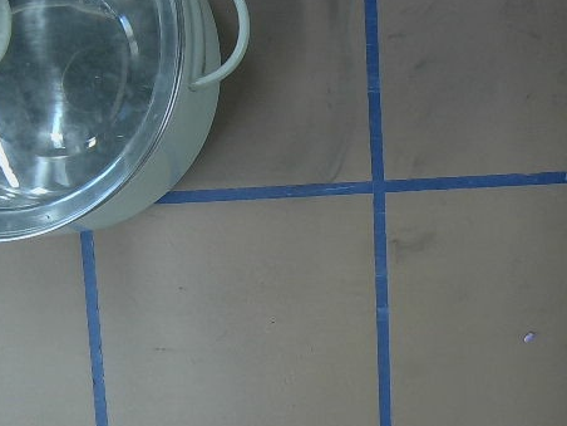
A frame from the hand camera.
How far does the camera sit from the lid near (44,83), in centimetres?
36.3 centimetres

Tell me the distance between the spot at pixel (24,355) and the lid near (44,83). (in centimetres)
25.5 centimetres

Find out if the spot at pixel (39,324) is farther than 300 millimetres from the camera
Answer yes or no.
yes

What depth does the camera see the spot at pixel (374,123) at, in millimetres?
470 millimetres

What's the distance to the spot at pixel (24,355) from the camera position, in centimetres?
50.3 centimetres

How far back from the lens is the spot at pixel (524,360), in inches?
18.8 inches

